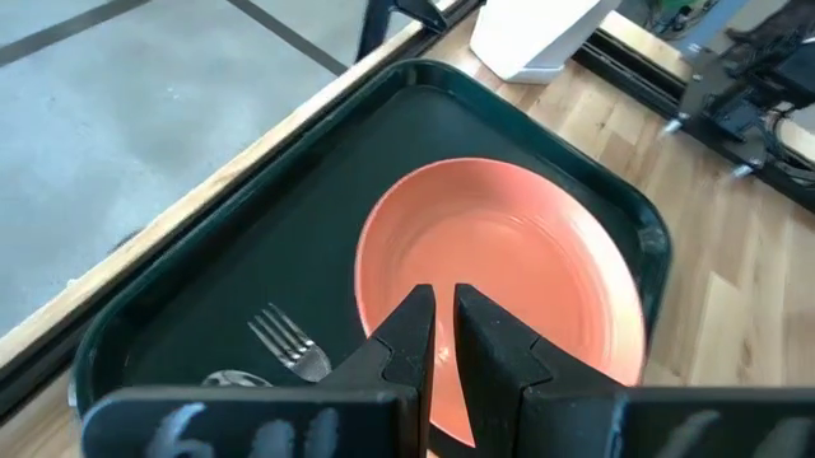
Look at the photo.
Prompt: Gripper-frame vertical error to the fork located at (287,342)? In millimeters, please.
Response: down: 123 mm

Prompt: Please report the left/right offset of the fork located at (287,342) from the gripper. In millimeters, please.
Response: left: 101 mm

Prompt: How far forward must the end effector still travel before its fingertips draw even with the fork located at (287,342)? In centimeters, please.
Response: 15.9 cm

